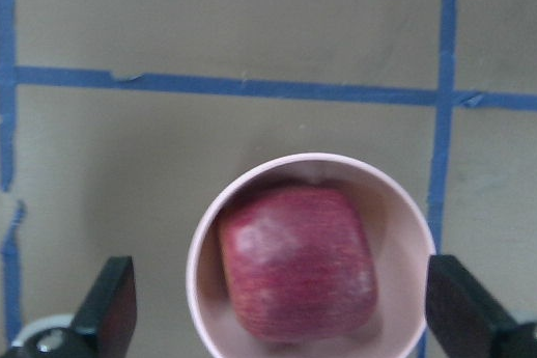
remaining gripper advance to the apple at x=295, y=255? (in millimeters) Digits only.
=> 54
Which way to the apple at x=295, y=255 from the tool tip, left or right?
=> right
